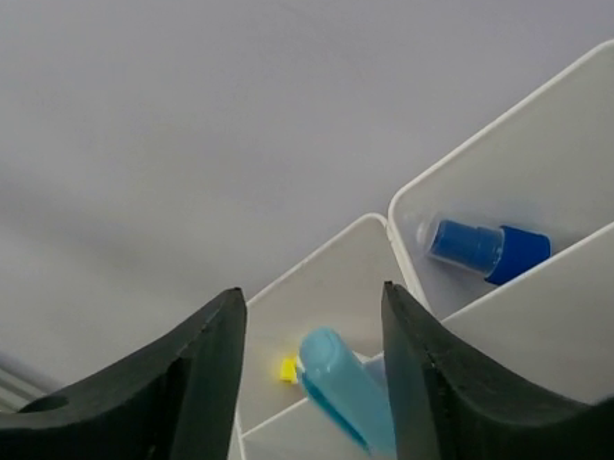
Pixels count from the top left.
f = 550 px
Estimate the distance from the camera to pixel (506, 323).
a: 13.1 inches b: 6.6 inches
b: 6.6 inches
Estimate the distance from the camera to pixel (22, 56).
a: 10.6 inches b: 16.1 inches
b: 16.1 inches
Estimate the distance from the camera to pixel (45, 51).
a: 10.3 inches b: 16.0 inches
b: 16.0 inches
Estimate the distance from the camera to pixel (409, 171).
a: 35.5 inches b: 17.0 inches
b: 17.0 inches
